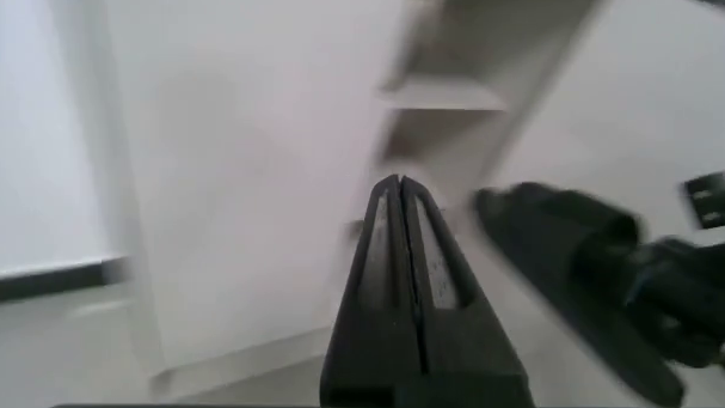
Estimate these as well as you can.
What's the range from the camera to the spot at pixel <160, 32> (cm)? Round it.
20
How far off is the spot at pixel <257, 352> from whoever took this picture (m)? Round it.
0.44
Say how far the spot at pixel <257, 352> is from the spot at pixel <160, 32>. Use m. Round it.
0.35
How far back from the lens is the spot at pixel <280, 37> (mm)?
237
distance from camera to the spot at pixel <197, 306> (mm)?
340
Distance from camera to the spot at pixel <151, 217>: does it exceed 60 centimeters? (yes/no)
No
